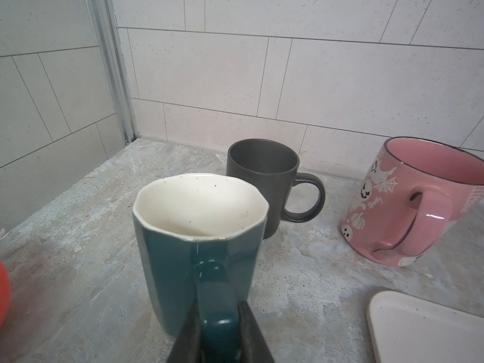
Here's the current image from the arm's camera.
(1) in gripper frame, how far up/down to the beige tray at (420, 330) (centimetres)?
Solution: Move 10.1 cm down.
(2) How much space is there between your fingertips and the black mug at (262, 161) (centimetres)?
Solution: 20.7 cm from the fingertips.
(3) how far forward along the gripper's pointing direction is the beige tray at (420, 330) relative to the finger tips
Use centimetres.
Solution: About 4.8 cm along the axis.
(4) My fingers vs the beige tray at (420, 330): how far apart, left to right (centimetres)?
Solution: Maybe 18.4 cm to the right.
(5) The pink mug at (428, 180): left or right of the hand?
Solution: Right, no doubt.
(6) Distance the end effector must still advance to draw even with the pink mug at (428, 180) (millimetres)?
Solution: Something like 97 mm.
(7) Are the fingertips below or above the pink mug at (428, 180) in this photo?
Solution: The fingertips appear below the pink mug at (428, 180) in the photo.
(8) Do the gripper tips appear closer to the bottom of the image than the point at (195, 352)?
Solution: No.
